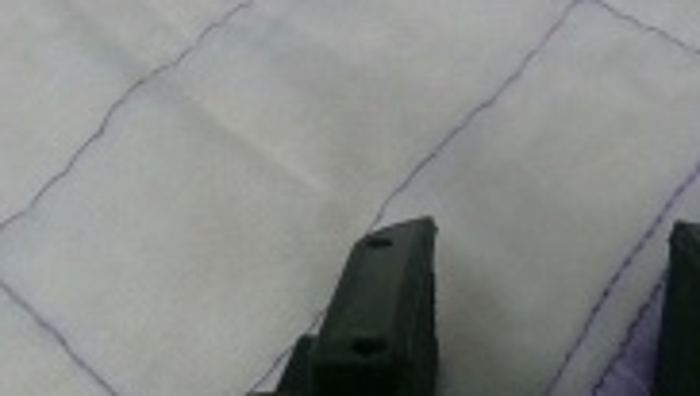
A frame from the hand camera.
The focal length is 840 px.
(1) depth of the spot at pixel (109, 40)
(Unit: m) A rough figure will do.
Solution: Around 0.16m.
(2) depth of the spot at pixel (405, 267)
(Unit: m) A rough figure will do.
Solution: Around 0.09m.
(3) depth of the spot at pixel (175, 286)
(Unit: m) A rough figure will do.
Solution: Around 0.13m.
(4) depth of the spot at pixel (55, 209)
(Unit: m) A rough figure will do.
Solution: Around 0.14m.
